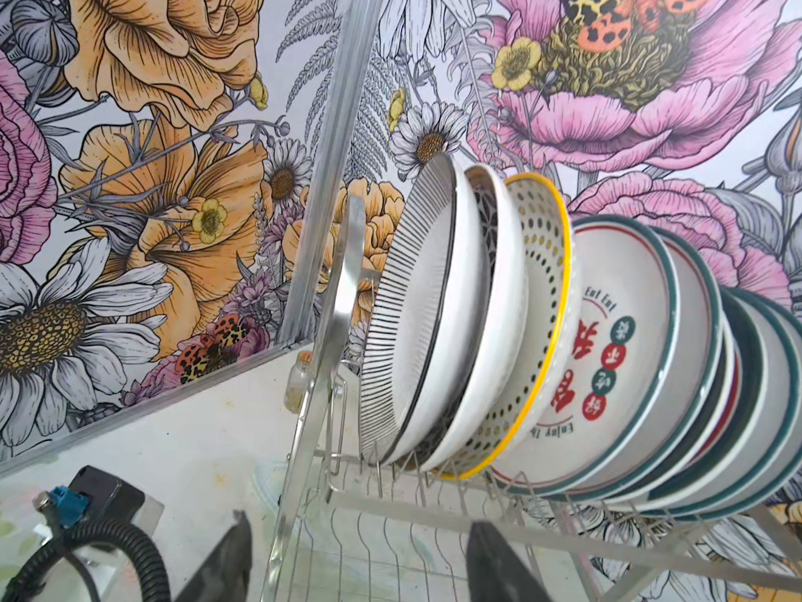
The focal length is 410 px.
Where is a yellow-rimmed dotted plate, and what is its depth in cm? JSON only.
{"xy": [551, 264], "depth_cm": 22.0}
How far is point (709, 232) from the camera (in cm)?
45.4
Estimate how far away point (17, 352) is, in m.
0.470
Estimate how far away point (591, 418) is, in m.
0.253
